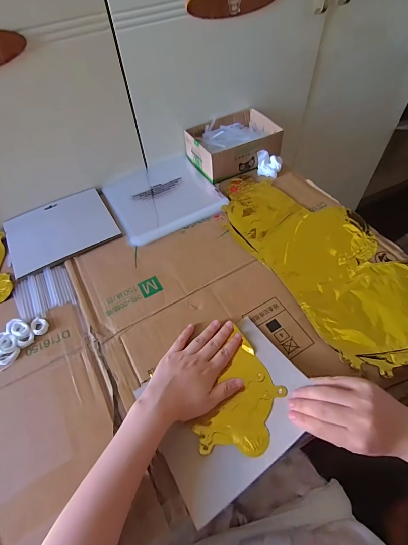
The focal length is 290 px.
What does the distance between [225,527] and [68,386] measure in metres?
0.322

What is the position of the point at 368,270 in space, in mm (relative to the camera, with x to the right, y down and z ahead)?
(273, -3, 484)

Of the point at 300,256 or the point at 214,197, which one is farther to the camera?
the point at 214,197

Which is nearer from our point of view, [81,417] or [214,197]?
[81,417]

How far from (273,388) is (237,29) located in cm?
71.3

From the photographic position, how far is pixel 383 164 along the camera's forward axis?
4.048 feet

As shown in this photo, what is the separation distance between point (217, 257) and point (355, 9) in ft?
4.395

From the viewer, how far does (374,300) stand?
45.5cm

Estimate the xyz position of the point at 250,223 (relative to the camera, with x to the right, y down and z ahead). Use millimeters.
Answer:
(89, -94, 558)

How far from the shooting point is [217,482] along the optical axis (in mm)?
322

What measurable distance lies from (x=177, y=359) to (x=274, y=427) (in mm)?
143

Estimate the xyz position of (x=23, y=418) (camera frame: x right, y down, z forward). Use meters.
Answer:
(-0.234, 0.188, 0.383)

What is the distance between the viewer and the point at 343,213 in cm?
56.6

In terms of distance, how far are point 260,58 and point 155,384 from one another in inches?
28.19

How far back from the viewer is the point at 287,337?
42.9 centimetres

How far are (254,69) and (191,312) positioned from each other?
1.936 ft

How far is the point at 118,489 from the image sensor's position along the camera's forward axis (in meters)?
0.292

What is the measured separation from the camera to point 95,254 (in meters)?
0.537

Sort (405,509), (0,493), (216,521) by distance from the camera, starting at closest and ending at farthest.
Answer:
(0,493), (216,521), (405,509)

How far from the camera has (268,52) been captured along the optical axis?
2.121ft

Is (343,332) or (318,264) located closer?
(343,332)

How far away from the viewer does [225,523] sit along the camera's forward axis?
0.456 meters

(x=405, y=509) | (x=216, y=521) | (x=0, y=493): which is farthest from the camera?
(x=405, y=509)
